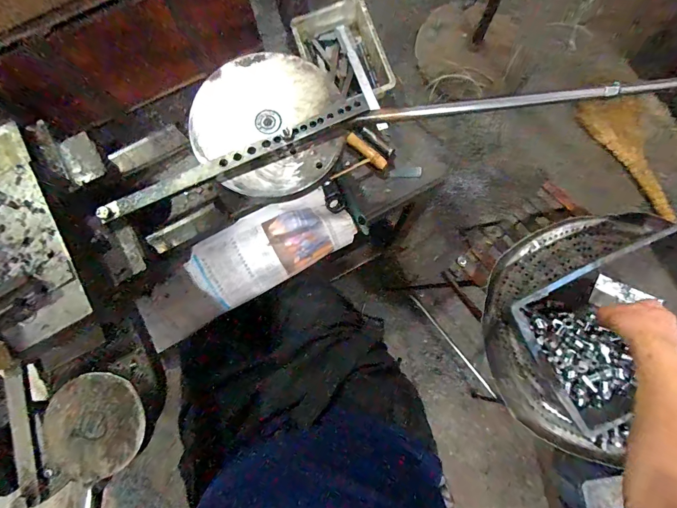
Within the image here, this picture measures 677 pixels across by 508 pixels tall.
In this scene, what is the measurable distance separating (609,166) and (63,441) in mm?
1639

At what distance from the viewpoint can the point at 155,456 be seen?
0.49 meters

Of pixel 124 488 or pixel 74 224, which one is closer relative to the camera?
pixel 74 224

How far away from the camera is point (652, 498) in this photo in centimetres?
28.2

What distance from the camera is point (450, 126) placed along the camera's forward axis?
3.977 ft

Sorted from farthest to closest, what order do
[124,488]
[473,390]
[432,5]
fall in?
[432,5] → [473,390] → [124,488]

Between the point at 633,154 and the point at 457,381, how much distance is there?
101.5 centimetres

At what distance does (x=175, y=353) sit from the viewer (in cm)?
53.8

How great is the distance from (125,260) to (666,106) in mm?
1737

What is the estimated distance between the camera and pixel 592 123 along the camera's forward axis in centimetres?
120.2

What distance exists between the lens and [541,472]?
3.544ft

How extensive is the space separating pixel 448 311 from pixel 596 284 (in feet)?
2.21

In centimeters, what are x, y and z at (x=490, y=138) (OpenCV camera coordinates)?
(56.2, -42.6, 126.2)

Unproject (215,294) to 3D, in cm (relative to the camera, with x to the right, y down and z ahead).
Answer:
(-18.1, 6.0, 51.4)

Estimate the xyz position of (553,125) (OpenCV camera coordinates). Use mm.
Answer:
(785, -469, 1244)

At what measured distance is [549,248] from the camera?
581 millimetres

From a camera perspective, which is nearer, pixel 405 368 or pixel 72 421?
pixel 72 421

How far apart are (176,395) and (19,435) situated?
0.20 metres

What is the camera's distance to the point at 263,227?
51.0 cm

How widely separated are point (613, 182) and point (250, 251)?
1.40 m

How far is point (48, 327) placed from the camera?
1.094 feet

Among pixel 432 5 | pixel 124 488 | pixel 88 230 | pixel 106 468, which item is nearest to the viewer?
pixel 106 468

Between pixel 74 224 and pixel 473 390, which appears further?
pixel 473 390
